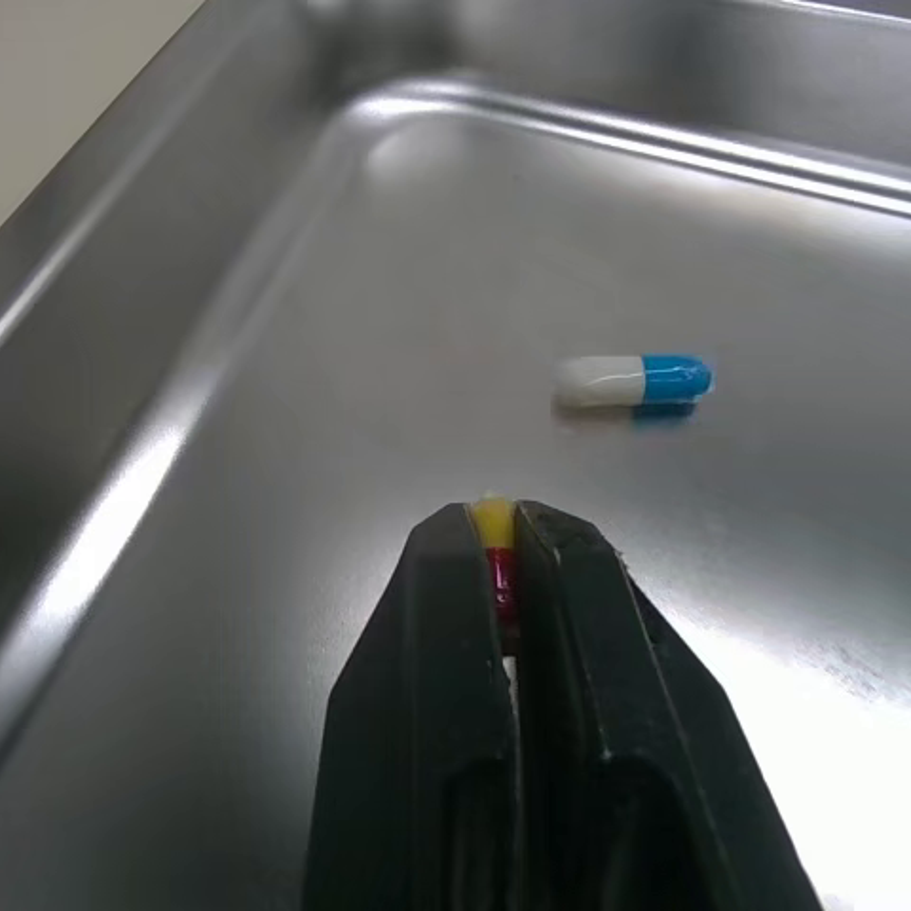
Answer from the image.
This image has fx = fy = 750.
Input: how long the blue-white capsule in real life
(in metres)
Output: 0.023 m
